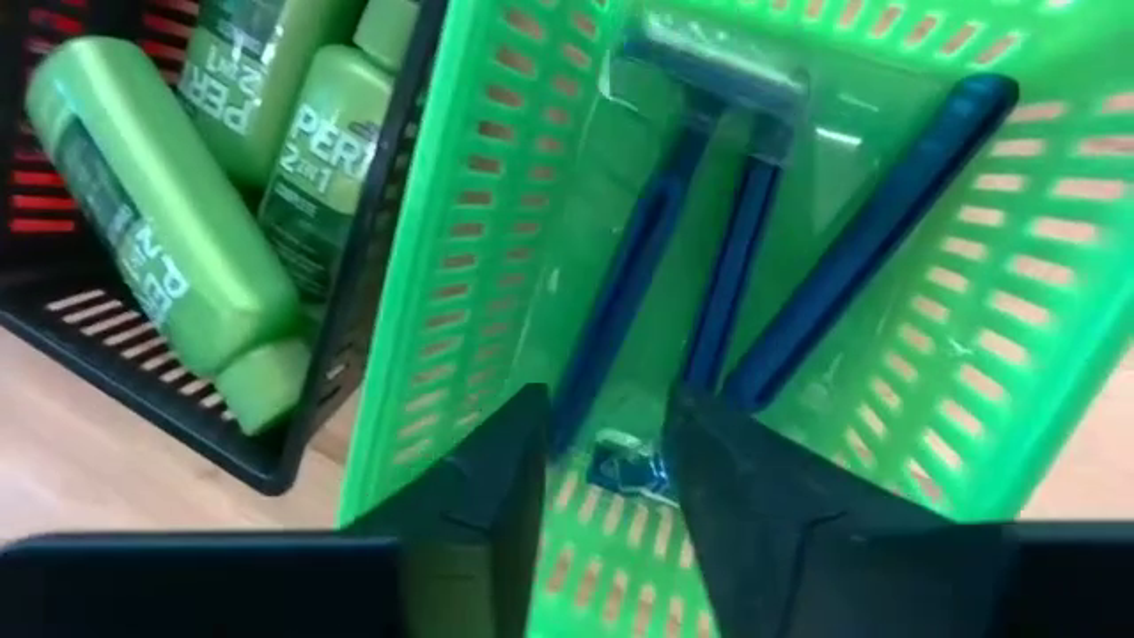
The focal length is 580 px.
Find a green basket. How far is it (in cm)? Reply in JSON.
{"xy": [939, 392], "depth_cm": 11.2}
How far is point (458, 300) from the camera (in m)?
0.131
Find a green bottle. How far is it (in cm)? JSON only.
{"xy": [155, 194], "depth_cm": 12.9}
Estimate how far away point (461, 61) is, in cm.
10.0
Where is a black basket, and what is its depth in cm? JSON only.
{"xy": [68, 309], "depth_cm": 15.8}
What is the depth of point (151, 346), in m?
0.157
